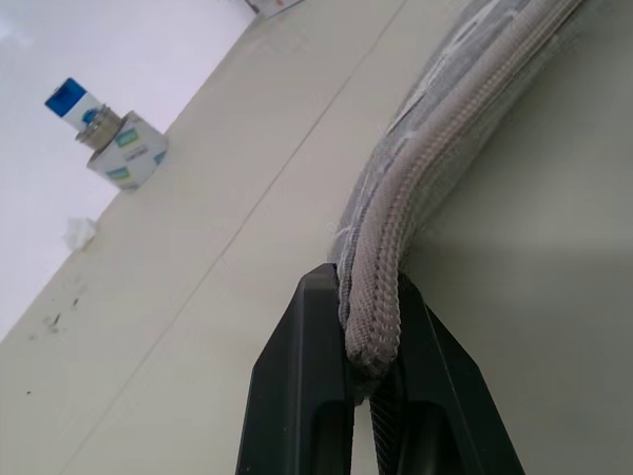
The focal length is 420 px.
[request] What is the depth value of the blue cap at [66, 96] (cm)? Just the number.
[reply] 47.4
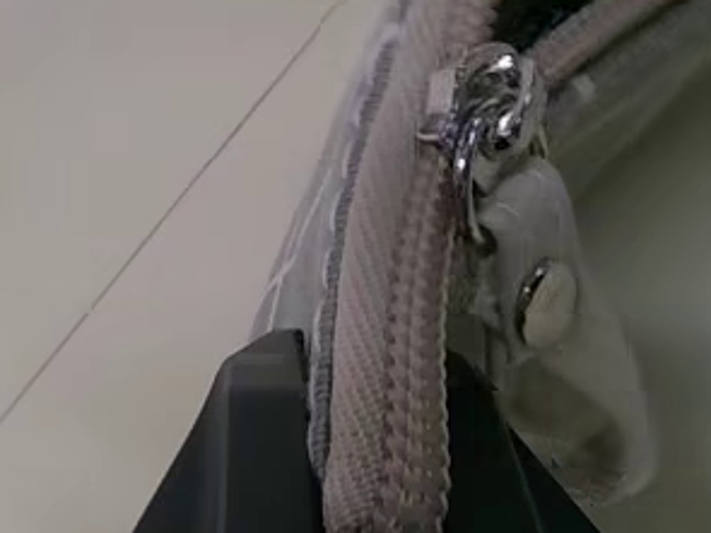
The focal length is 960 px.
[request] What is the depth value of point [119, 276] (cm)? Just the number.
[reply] 29.6
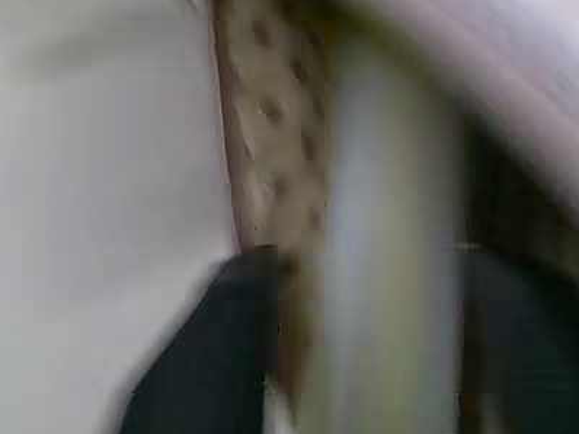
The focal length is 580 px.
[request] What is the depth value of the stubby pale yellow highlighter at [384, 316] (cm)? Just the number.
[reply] 10.2
